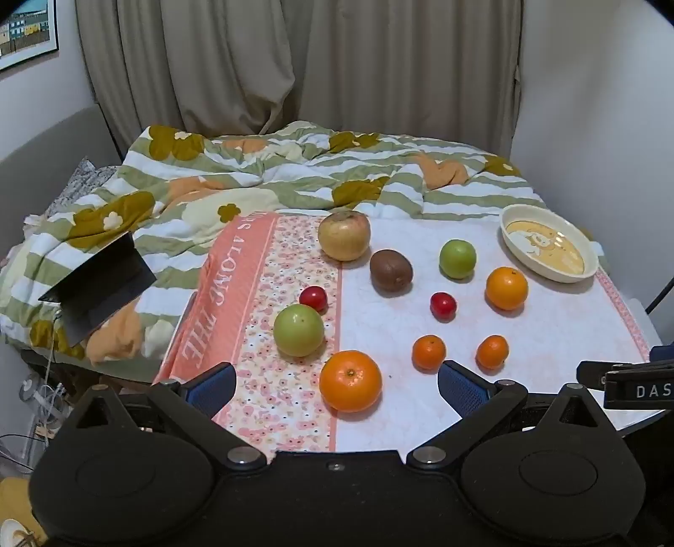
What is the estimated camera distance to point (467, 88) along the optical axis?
1.254m

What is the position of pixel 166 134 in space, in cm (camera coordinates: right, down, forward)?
(-66.8, -62.3, 98.7)

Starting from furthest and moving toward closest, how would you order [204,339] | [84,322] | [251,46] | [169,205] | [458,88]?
[458,88]
[251,46]
[169,205]
[84,322]
[204,339]

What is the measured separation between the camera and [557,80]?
81.9cm

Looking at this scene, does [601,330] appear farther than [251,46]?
No

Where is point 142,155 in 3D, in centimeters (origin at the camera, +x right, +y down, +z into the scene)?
(-74.5, -52.9, 95.2)

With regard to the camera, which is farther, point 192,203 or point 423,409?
point 192,203

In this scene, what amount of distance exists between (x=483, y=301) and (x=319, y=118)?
4.514 feet

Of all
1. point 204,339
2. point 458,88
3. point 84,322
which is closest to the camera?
point 204,339

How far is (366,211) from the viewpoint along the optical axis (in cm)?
78.5

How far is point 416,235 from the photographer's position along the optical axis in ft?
1.584

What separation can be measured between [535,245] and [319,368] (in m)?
0.422

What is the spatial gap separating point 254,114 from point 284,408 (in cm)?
144.6

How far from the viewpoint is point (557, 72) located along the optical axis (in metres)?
0.794

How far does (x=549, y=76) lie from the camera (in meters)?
0.850

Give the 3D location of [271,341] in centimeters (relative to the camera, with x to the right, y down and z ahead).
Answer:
(-7.4, 5.4, 34.6)

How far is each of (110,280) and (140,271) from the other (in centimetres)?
9.3

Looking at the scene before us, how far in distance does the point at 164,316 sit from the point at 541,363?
2.315ft

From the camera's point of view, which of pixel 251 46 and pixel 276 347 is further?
pixel 251 46

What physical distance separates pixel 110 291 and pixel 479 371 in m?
0.829

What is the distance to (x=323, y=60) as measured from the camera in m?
1.154

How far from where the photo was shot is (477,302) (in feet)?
1.259

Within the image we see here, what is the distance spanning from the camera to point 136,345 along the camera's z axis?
615mm
